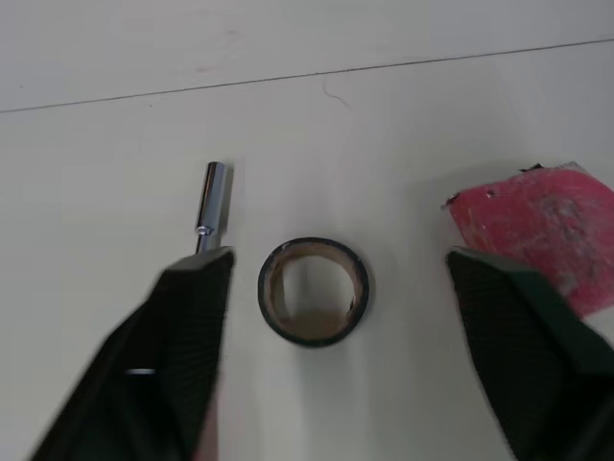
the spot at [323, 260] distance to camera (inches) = 6.1
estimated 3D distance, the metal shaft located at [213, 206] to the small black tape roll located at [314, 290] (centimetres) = 5.6
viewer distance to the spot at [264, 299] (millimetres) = 142
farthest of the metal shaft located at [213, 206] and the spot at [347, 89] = spot at [347, 89]
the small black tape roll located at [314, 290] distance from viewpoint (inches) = 5.9
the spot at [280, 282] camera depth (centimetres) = 15.1
